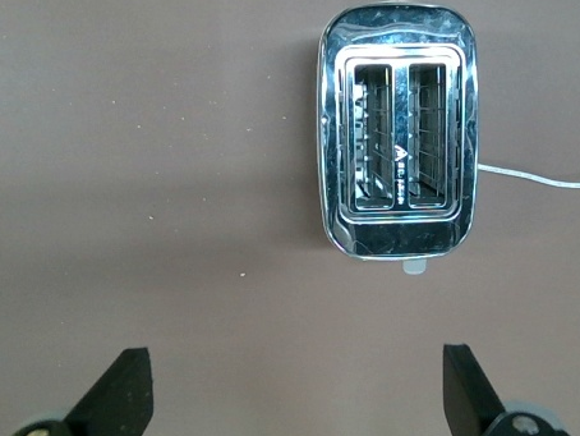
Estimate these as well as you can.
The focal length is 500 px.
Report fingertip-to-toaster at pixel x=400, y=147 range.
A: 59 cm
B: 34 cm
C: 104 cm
B

